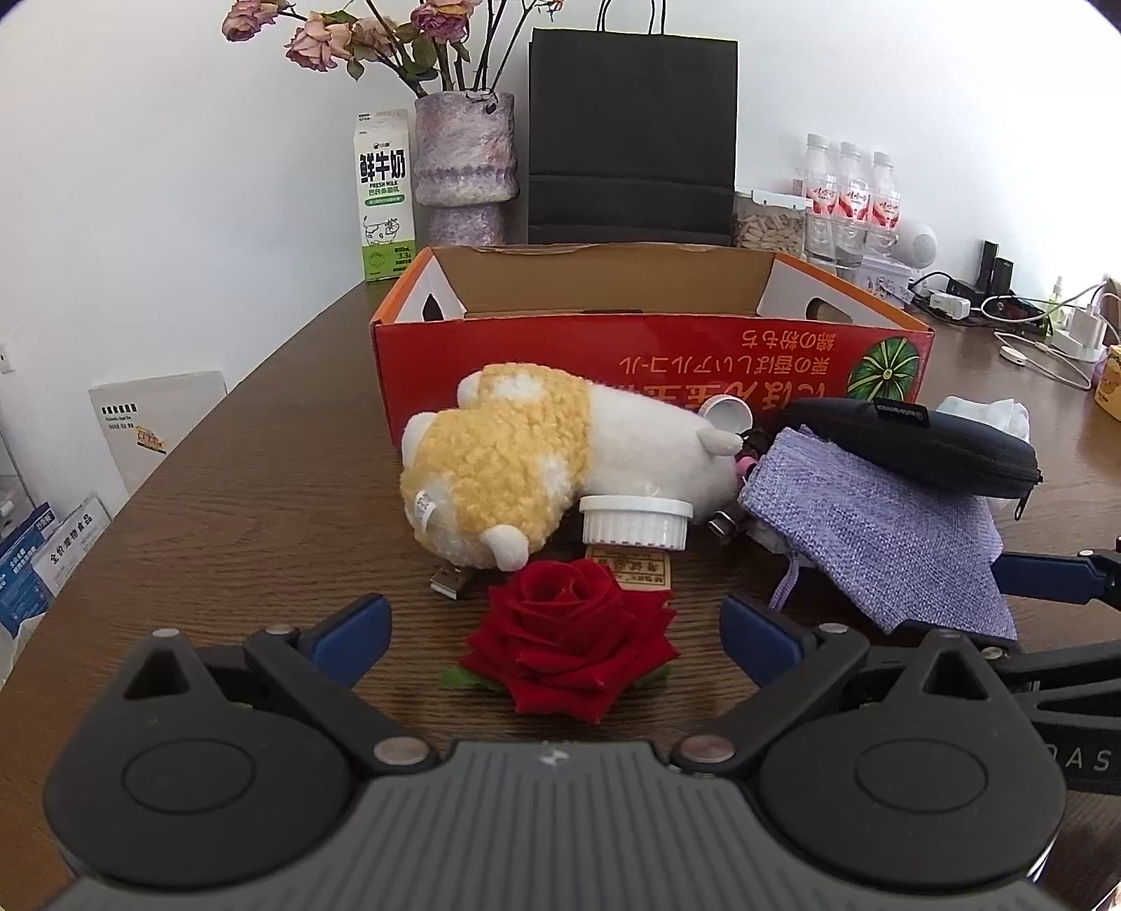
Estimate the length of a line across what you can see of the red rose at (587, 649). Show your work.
True span ≈ 4.9 cm
Endpoints: (490, 610), (650, 674)
Span in the image = √((650 − 490)² + (674 − 610)²) = 172 px
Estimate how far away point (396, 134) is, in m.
0.540
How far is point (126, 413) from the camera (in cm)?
83.8
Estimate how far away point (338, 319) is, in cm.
49.4
